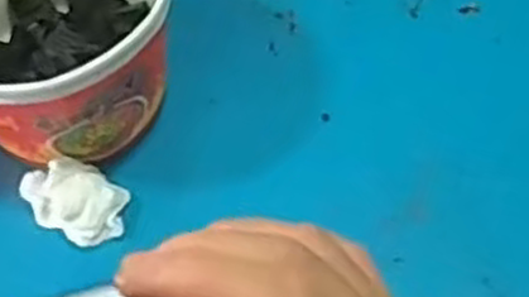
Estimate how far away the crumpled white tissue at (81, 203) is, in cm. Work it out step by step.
Endpoints: (20, 198), (131, 198)
Actual span: about 5.2 cm
Apparent span = 131 - 20 = 111 px
Focal length: about 930 px
Depth = focal length * actual span / apparent span = 930 * 5.2 / 111 = 43.6 cm
